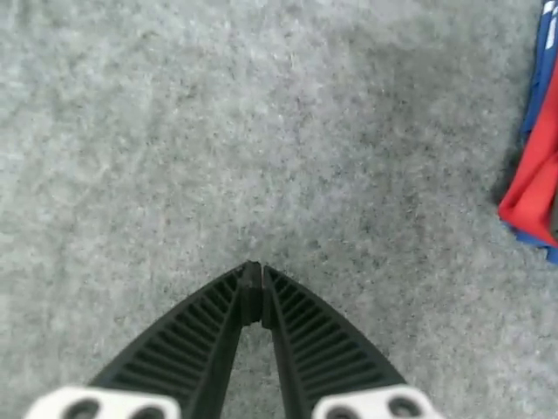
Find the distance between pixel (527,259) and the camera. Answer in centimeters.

About 14.7 cm.

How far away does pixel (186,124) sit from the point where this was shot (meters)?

Looks like 0.127 m.

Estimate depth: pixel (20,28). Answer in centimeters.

Around 11.9 cm.

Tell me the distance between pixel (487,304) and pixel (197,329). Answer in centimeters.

That's roughly 10.6 cm.

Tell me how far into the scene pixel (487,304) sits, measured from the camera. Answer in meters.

Close to 0.144 m.

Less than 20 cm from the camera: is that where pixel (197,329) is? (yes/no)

Yes

